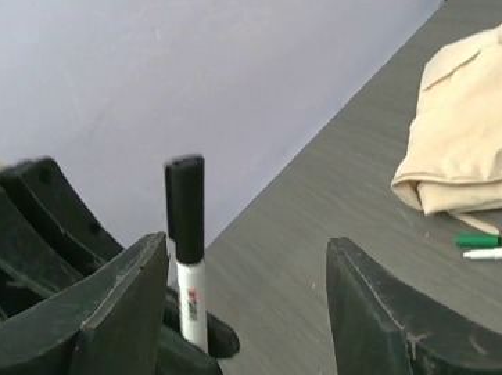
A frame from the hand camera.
If objects are stored in an array ordered by image column, with index 0 at the left, which gets the last index: the green stub at [472, 241] or the black cap at [185, 172]?
Answer: The green stub
Horizontally speaking, is the black cap at [185, 172] between the green stub at [472, 241] and the left edge of the image?
Answer: Yes
